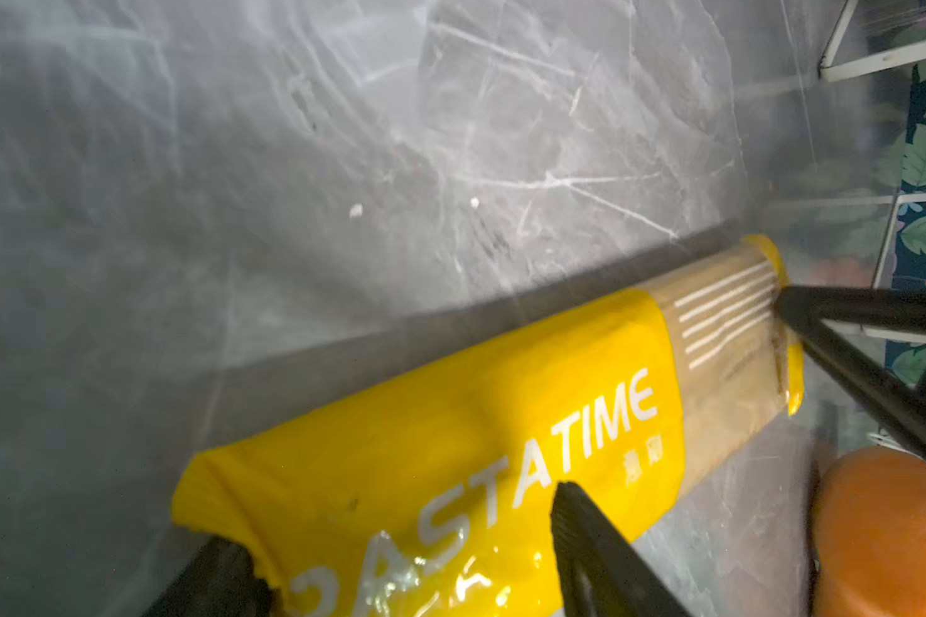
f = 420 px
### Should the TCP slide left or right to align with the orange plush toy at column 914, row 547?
right

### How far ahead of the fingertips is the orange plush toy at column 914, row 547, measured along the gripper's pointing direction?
0.112 meters

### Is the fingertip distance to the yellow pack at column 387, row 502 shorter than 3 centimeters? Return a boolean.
true

